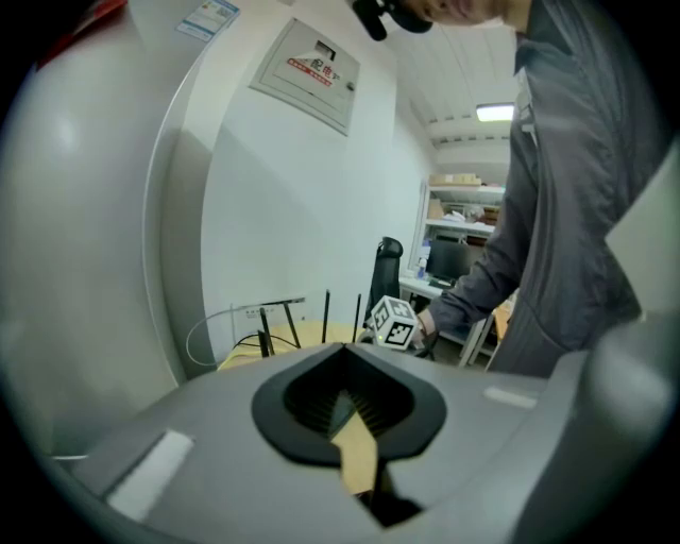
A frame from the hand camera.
Prompt: Check: pixel (310, 271) nearer than 30 centimetres to camera? Answer yes or no.
Response: No

Prompt: How distant is pixel (423, 255) from the table at (277, 342)? Round it.
Response: 140 centimetres

Prompt: What's the distance to the table at (277, 342) from the camera position? Round it.
Response: 50 centimetres

Prompt: Which one is less deep in the scene, pixel (378, 342) or pixel (447, 217)?
Response: Pixel (378, 342)

Prompt: Tell me: pixel (423, 255) or pixel (396, 136), which is nearer the camera?
Response: Pixel (396, 136)

Prompt: What depth does the camera see pixel (304, 177) at? Round it.
Response: 53 centimetres

Prompt: What is the direct line distance between pixel (392, 203) and pixel (396, 136)? Round it.
Response: 55 centimetres

